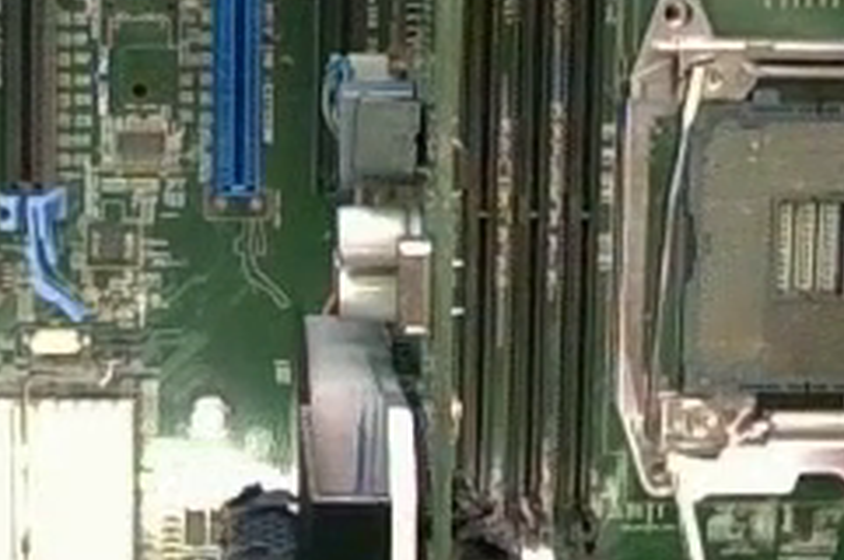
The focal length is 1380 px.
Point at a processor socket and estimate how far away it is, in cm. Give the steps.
Pixel: (800, 246)
Endpoints: (807, 40), (807, 439)
Span in pixels = 439 − 40 = 399 px
True span ≈ 8.0 cm
Depth = focal length × true span ÷ span in pixels = 1380 × 8.0 ÷ 399 = 27.7 cm
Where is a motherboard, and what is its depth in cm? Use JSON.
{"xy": [85, 68], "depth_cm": 27.3}
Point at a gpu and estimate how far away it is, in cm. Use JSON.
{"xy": [362, 495], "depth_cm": 12.8}
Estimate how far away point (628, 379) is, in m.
0.28
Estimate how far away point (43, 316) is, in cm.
27.7
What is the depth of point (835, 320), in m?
0.28
